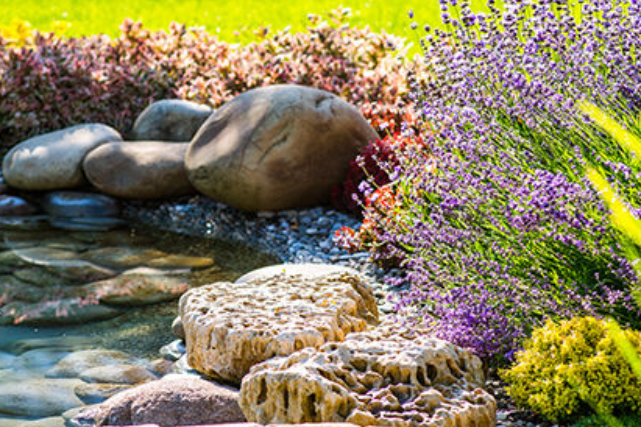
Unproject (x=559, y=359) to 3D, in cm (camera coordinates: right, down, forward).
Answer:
(69, 42, 393)

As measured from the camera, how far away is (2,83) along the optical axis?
729cm

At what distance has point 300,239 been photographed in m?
6.19

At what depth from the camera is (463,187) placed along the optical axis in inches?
171

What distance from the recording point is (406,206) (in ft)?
17.7

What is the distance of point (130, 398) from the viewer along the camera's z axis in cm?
429

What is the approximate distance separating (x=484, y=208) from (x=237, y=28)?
470cm

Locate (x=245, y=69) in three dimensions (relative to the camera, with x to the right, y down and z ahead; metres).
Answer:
(-0.41, -0.78, 7.18)

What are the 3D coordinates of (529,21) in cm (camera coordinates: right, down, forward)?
(76, -70, 485)

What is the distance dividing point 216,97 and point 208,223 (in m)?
0.93

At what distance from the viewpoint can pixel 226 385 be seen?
14.8 feet

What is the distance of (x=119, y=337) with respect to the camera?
5.09m

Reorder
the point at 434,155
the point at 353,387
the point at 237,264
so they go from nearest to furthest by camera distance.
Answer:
the point at 353,387 → the point at 434,155 → the point at 237,264

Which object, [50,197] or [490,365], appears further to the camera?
[50,197]

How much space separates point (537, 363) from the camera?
397cm

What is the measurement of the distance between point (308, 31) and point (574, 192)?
3956 mm

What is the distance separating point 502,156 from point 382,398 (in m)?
0.98

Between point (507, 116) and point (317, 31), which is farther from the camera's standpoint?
point (317, 31)

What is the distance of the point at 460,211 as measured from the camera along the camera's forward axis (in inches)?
171

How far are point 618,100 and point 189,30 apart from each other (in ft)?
13.8

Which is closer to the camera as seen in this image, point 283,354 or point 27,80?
point 283,354

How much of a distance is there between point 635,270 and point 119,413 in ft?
5.50

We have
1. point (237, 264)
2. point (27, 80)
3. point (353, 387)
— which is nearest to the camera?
point (353, 387)
